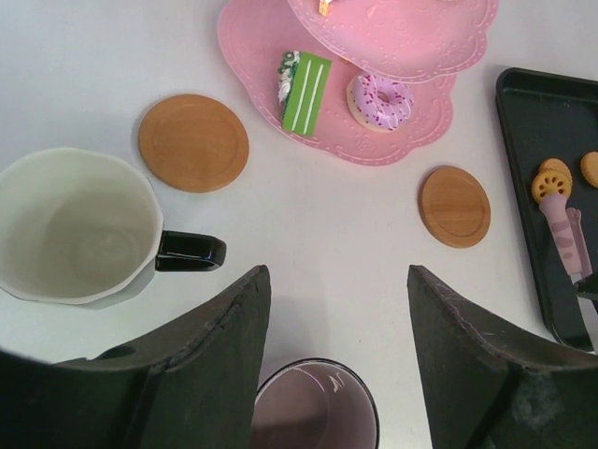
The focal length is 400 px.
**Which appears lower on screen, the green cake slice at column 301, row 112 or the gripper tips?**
the gripper tips

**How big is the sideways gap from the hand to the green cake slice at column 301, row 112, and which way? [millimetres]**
35 millimetres left

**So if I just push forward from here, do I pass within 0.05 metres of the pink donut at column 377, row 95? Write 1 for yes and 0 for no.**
0

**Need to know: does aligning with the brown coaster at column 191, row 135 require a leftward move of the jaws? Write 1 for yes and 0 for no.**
1

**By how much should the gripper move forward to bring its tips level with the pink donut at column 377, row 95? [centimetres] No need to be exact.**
28 centimetres

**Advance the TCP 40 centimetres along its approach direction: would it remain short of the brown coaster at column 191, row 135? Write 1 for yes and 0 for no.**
0

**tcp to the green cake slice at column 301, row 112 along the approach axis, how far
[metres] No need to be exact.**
0.23 metres

